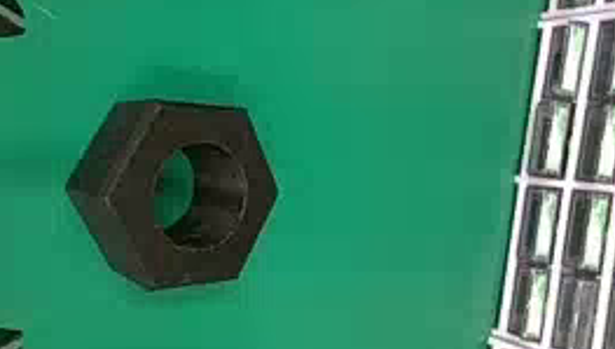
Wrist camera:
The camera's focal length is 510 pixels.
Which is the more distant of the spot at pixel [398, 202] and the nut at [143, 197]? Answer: spot at pixel [398, 202]
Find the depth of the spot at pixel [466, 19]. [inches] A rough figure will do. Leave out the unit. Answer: 18
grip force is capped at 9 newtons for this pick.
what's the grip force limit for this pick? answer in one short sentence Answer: the grip force limit is 9 newtons.
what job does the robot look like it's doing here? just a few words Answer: picking up a hex nut
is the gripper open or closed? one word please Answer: open
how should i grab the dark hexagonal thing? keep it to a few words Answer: grip it across two opposite flat sides
